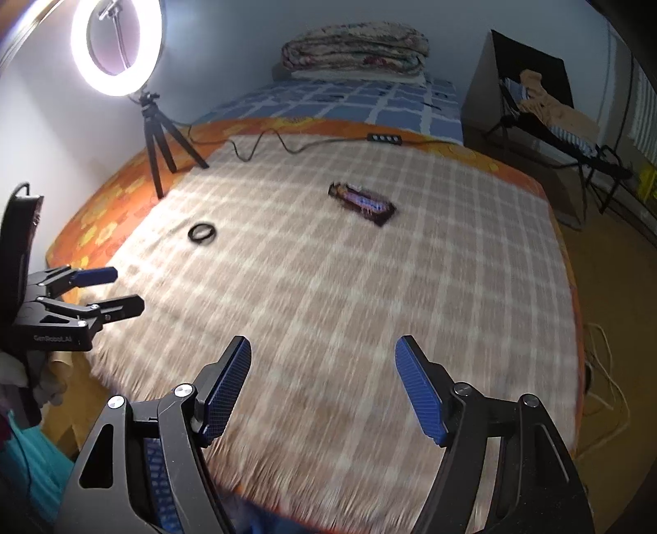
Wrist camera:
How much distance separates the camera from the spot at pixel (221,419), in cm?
7.1 cm from the camera.
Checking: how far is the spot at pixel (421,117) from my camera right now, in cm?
I'd estimate 58.1 cm.
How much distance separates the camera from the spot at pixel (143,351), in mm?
Estimated at 213 mm.
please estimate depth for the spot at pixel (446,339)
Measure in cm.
About 20.4 cm from the camera.
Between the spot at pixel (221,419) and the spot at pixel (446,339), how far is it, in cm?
19.7 cm
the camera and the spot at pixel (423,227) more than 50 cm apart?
nope
